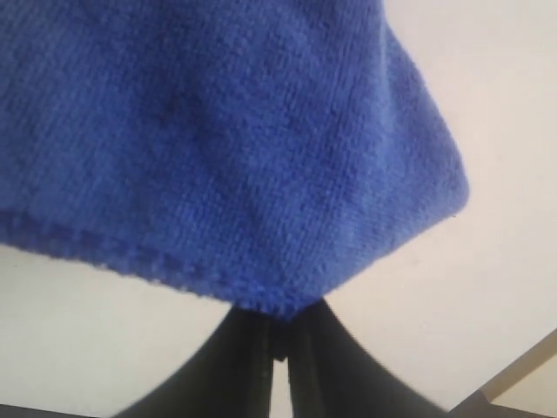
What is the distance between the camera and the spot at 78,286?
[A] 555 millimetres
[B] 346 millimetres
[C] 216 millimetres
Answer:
[C]
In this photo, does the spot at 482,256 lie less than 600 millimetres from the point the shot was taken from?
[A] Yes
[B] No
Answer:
[A]
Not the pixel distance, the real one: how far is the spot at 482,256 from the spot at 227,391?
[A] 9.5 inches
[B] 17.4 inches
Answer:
[A]
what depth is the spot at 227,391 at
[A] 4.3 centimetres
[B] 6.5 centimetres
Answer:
[B]
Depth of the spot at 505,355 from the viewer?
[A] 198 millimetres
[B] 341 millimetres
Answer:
[B]
